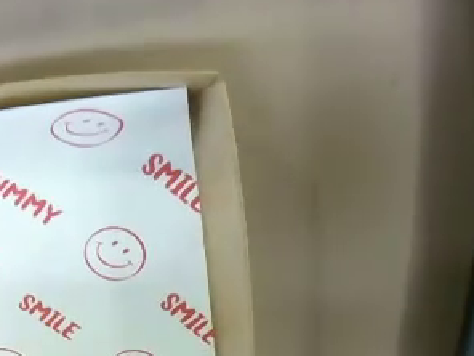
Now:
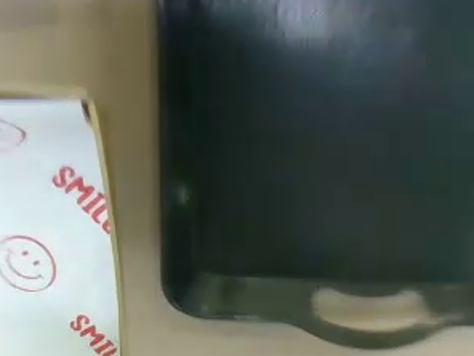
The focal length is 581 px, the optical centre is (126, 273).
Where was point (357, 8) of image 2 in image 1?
out of view
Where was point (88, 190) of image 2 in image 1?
moved
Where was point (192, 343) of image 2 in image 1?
out of view
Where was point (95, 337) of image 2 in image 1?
moved
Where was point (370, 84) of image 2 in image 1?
out of view
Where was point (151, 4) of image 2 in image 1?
out of view
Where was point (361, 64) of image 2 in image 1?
out of view
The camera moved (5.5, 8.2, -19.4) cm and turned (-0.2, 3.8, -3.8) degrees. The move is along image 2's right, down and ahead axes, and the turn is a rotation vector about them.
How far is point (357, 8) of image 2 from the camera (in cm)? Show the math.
Same point in image 1: out of view, so can't triangulate
Depth ~ 29.2 cm
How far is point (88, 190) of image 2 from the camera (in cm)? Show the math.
Same point in image 1: it moved, so can't triangulate
Depth ~ 12.6 cm
